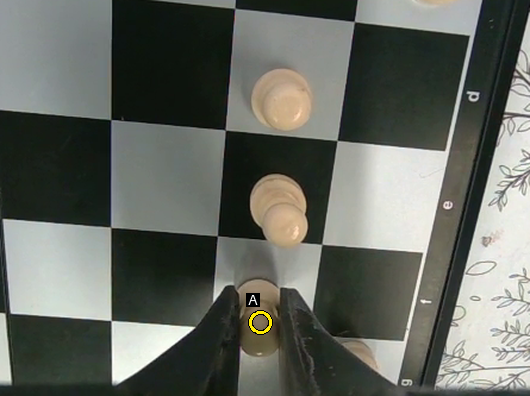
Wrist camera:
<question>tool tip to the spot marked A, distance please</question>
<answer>1.3 cm.</answer>
